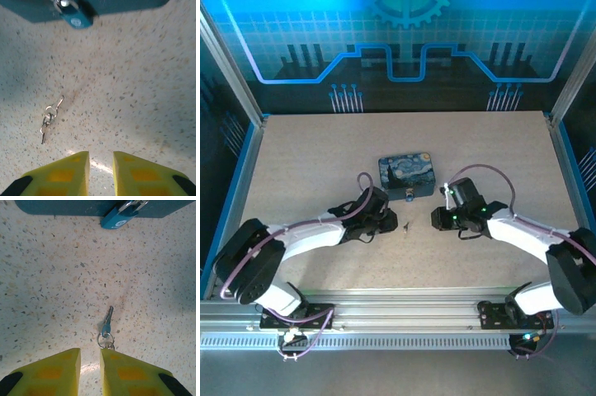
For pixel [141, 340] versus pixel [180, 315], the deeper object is pixel [180, 315].
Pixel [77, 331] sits 0.140 metres from the camera.
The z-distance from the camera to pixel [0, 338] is 0.110 metres.
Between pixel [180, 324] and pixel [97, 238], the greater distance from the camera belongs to pixel [180, 324].
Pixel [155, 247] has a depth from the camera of 0.188 metres.
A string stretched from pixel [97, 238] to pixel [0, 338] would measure 0.116 metres.
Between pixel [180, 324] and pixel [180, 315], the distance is 0.012 metres.
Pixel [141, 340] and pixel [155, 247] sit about 0.107 metres from each other.
